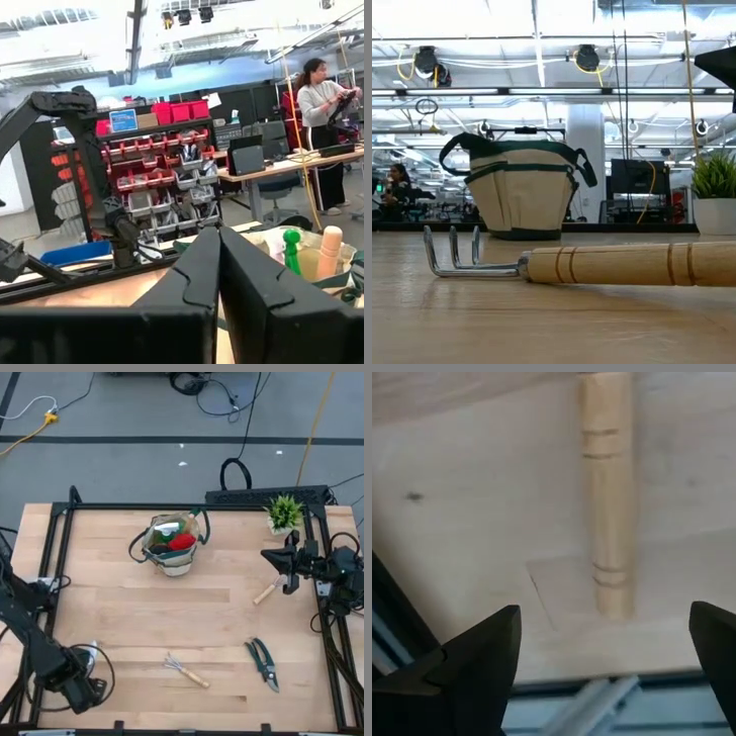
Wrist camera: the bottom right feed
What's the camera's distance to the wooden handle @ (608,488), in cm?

Somewhere near 12.0 cm.

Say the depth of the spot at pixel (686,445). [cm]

11.5 cm or so.

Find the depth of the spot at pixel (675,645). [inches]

It's about 7.0 in away.

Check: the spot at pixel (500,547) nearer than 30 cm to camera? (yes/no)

Yes

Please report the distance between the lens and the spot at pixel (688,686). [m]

Looks like 0.199 m.

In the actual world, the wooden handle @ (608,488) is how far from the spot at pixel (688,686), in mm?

That's roughly 148 mm.

